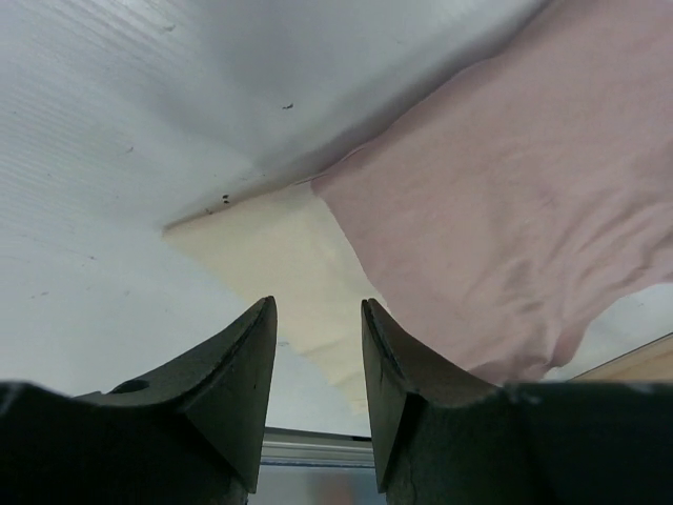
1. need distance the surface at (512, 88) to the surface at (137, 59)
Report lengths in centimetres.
13.5 centimetres
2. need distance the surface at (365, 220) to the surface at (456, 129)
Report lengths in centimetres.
5.8 centimetres
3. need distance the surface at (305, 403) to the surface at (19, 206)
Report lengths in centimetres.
27.9 centimetres
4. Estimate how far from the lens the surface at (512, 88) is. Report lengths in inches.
6.3 inches
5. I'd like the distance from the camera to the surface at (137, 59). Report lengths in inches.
5.2 inches
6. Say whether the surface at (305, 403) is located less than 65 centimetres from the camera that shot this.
yep
